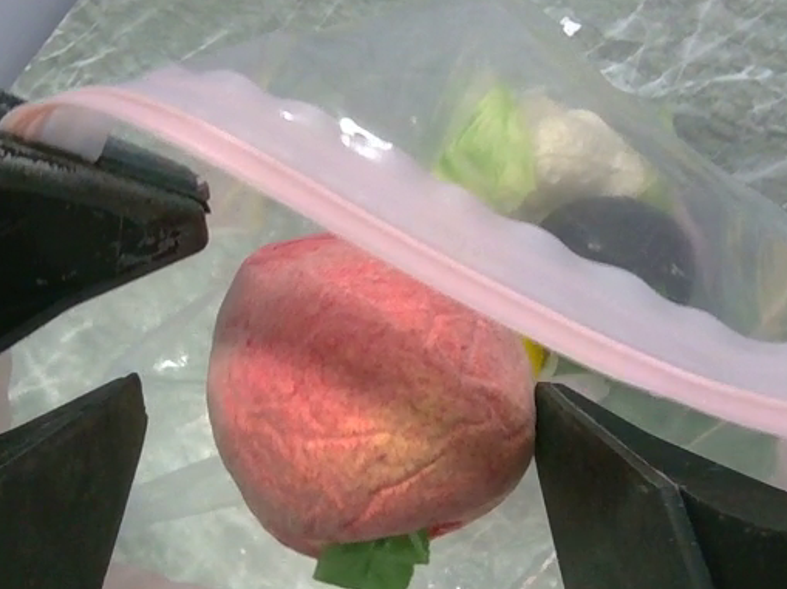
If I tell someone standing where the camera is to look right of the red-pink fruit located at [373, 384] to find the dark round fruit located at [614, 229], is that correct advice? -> Yes
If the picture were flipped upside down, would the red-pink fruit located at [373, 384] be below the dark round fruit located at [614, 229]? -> No
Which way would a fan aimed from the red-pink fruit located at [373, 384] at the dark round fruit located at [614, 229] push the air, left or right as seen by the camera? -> Right
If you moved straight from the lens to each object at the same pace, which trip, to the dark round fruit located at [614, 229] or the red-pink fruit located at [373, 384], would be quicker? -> The red-pink fruit
